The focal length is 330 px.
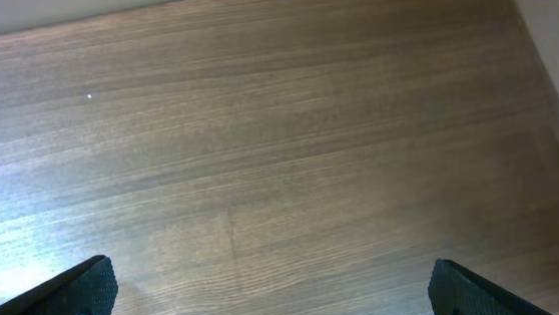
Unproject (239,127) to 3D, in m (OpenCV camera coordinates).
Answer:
(-0.049, -0.037, 0.404)

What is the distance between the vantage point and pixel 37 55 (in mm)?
396

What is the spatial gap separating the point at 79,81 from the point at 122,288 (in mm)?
253

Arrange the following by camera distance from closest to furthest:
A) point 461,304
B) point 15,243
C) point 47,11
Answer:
point 461,304 < point 15,243 < point 47,11

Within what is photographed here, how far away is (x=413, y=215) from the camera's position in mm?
405

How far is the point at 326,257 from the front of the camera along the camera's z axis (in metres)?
0.384

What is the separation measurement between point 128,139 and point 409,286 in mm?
378

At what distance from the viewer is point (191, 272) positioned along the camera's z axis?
0.365 meters

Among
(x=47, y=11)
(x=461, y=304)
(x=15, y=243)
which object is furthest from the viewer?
(x=47, y=11)

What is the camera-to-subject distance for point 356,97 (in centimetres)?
42.9

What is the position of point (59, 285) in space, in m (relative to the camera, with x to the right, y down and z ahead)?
(-0.049, 0.029, 0.072)

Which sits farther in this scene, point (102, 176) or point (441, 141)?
point (441, 141)

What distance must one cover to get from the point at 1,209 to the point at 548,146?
68.8cm

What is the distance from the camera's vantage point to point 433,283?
96mm

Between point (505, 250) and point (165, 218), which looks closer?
point (165, 218)

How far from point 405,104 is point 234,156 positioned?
0.235m

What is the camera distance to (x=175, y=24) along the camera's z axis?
0.423 m

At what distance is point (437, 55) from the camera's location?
455 millimetres

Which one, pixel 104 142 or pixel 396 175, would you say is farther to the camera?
pixel 396 175

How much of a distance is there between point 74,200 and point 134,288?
122 mm

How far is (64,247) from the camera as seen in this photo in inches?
14.03

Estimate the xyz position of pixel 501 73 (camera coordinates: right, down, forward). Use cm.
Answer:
(31.3, -11.8, 45.9)

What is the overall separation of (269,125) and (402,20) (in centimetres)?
24.7
